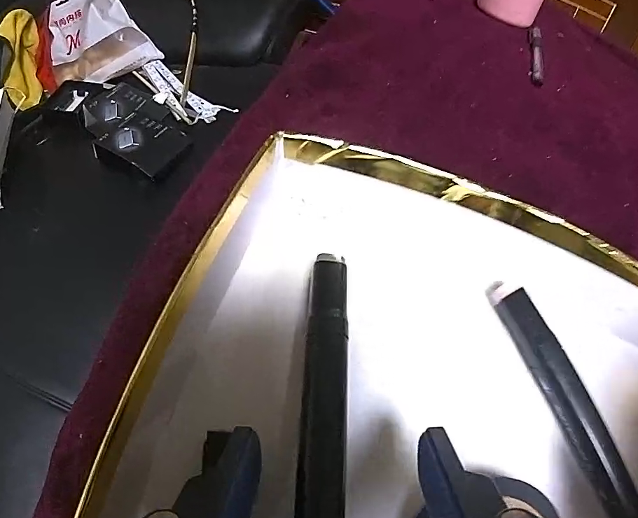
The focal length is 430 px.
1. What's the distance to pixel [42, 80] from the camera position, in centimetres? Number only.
71.8
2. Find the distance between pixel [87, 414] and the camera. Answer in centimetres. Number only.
14.0
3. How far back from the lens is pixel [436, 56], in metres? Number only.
0.304
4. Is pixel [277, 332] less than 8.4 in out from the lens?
Yes
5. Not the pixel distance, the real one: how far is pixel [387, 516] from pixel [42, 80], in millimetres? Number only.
976
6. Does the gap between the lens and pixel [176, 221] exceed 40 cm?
No
